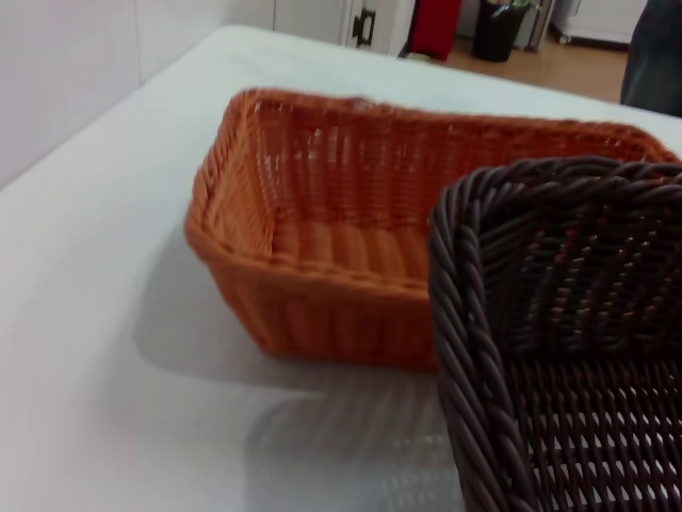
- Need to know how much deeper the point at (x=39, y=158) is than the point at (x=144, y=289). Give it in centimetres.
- Approx. 9.6 cm.
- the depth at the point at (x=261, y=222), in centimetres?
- Approx. 44.1 cm.
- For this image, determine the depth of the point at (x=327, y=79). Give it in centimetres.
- Approx. 68.9 cm.
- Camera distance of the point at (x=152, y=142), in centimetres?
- Approx. 54.4 cm.
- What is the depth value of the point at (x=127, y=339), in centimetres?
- Approx. 37.0 cm.
